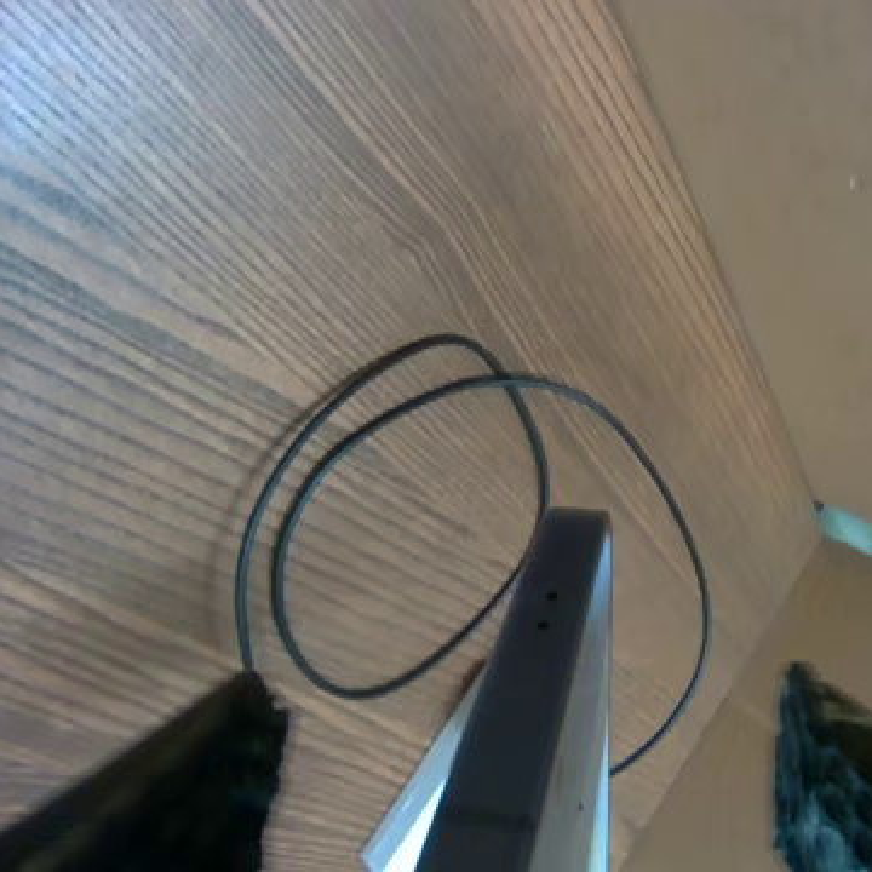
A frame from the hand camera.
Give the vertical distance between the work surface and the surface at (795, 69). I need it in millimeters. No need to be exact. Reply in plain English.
Its height is 95 millimeters.
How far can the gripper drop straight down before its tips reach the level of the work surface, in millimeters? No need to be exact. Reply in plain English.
The tips are 261 millimeters up.
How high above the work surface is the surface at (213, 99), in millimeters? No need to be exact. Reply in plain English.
It's 0 millimeters up.
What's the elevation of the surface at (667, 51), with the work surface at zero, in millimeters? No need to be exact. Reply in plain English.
It's 23 millimeters up.
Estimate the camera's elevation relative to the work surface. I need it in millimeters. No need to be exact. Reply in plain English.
The camera is at 311 millimeters.
